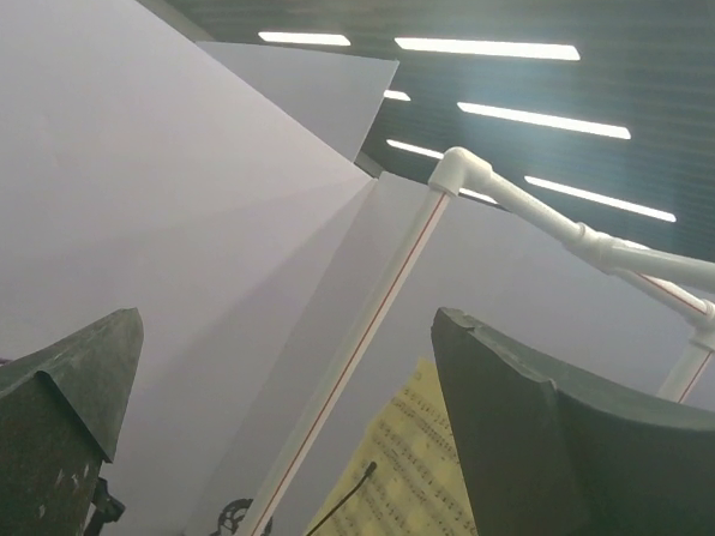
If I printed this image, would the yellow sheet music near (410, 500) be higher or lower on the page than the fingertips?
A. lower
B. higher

A

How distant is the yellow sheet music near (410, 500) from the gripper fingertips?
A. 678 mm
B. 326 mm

B

